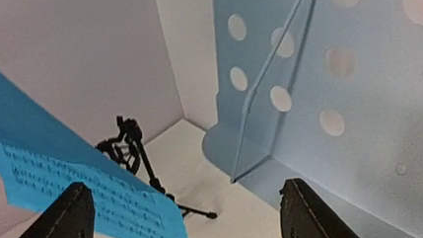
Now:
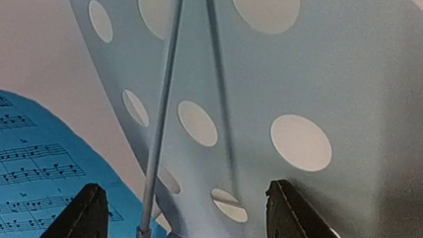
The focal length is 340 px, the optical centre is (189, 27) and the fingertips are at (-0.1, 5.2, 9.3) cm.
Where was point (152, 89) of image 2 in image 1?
[258, 21]
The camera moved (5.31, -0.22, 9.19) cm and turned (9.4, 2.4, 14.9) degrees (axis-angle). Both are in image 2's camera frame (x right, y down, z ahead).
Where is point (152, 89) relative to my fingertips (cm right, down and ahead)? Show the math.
Match in image 1: (258, 21)
Lens distortion: small
Without the rotation = (258, 21) rotated by (-9.4, -2.4, -14.9) degrees = (247, 61)
Shift in x = 247 − 152 = 95 px
Pixels from centre = 247 − 189 = 58 px
Depth = (focal length × move right − pixels from centre × move ahead) / shift = (340 × 5.31 − 58 × 9.19) / 95 = (1805.4 − 533.02) / 95 = 1272.38 / 95 = 13.4 cm
Right of the camera = (x − centre x) × depth / focal length = (152 − 189) × 13.4 / 340 = -1.5 cm
Down from the camera = (y − centre y) × depth / focal length = (89 − 27) × 13.4 / 340 = 2.4 cm
Offset = (right, down, depth) − fingertips = (-1.5, 2.4, 13.4) − (-0.1, 5.2, 9.3) = (-1.4, -2.8, 4.1) cm
Between the fingers? no
